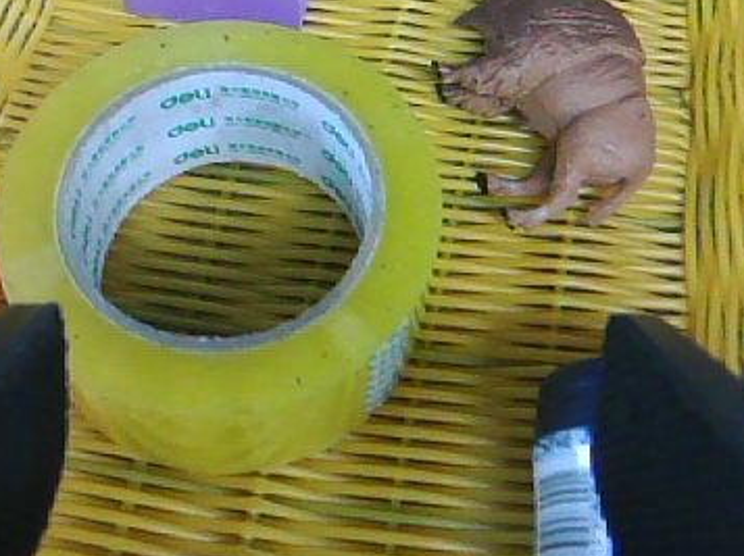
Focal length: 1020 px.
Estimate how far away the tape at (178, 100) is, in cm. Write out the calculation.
Real span ≈ 11.9 cm
Opposite edges: (109, 55), (355, 424)
Span in pixels = √((355 − 109)² + (424 − 55)²) = 443 px
Depth = focal length × real span / span in pixels = 1020 × 11.9 / 443 = 27.4 cm
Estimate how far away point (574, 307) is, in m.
0.29
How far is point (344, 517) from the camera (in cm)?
26.5
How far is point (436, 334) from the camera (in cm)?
29.0
